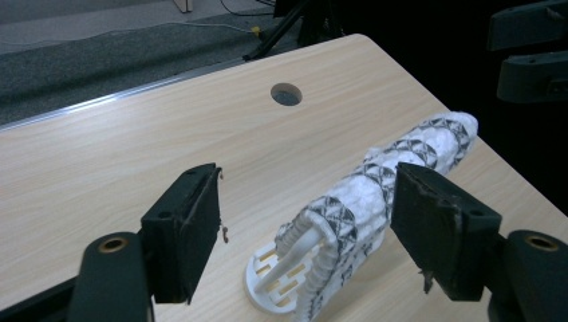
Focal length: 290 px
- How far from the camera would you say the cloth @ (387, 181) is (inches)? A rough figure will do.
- around 6 inches
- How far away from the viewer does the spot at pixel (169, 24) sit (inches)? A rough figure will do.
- around 56 inches
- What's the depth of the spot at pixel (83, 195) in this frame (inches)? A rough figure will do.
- around 12 inches
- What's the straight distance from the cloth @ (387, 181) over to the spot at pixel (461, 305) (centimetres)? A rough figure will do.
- around 28 centimetres
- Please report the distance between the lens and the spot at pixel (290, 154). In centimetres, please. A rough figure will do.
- around 39 centimetres
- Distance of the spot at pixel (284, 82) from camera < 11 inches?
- no
